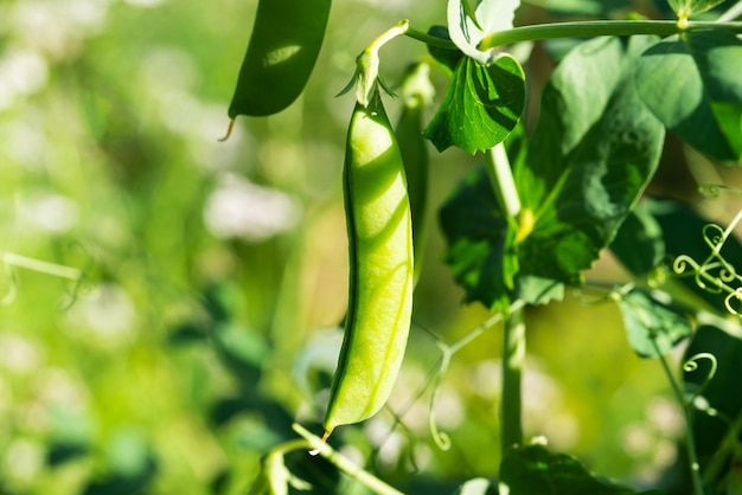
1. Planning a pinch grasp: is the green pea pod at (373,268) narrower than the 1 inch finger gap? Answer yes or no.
Yes.
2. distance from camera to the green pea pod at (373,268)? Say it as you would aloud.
Eleven inches.
